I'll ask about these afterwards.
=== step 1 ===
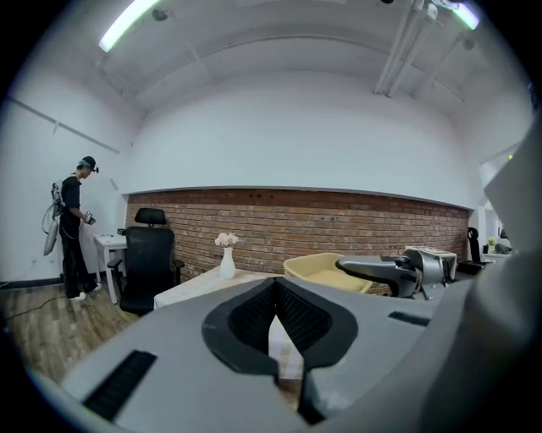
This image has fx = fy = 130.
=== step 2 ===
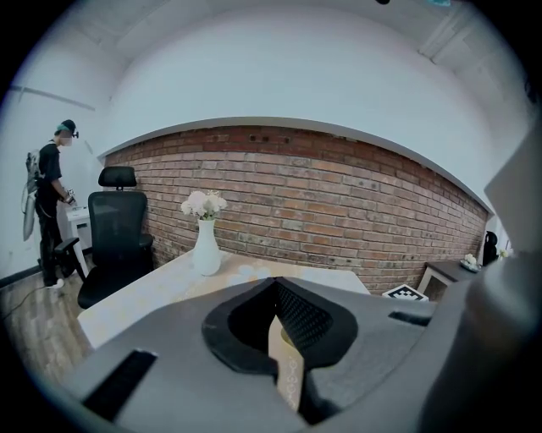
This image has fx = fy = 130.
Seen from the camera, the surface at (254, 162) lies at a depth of 69.9 centimetres.
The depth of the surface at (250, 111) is 52.2 centimetres.
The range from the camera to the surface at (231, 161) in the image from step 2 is 71.4 centimetres.
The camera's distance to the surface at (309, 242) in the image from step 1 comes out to 106.5 centimetres.
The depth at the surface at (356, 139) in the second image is 60.6 centimetres.
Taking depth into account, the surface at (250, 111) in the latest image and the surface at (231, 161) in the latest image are 30.1 centimetres apart.
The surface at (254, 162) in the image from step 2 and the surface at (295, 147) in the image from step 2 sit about 24.6 centimetres from each other.
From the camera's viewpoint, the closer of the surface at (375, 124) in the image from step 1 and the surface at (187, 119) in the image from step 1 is the surface at (375, 124) in the image from step 1.
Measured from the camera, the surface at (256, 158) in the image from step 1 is 104.7 centimetres away.
